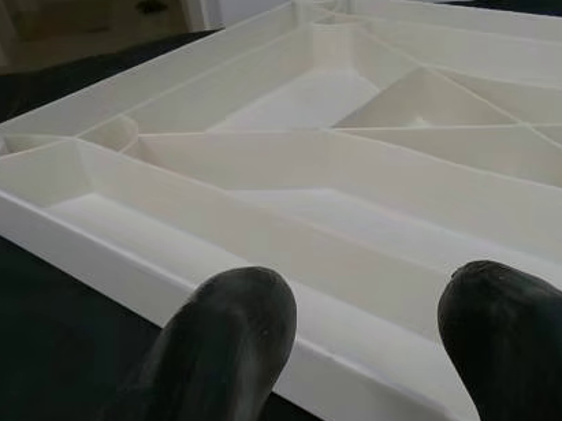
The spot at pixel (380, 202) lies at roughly 254 millimeters from the camera.
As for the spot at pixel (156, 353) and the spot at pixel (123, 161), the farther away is the spot at pixel (123, 161).
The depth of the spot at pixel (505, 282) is 82 millimeters.
